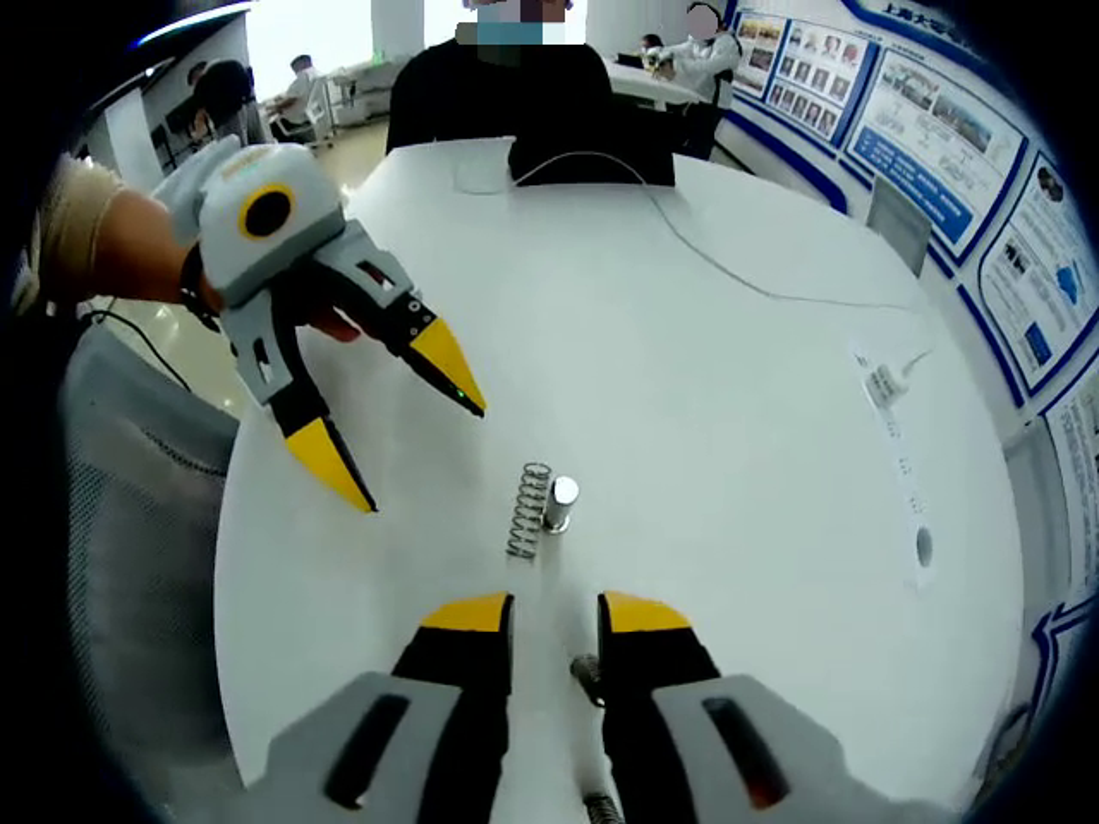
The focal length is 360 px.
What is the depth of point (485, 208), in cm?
34.1
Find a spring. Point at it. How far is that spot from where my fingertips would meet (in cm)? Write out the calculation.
Where the fingertips would meet: at (567, 590), depth: about 12.5 cm
Spring: at (533, 496), depth: about 20.0 cm
Ahead = object depth - fingertip depth = 20.0 - 12.5 = 7.5 cm
Right of the fingertips: about -1.7 cm
Down from the fingertips: about -2.1 cm
Distance = sqrt(ahead^2 + right^2 + down^2) = sqrt(7.5^2 + (-1.7)^2 + (-2.1)^2) = 8.0 cm
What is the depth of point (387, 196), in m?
0.35
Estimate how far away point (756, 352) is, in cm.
27.3
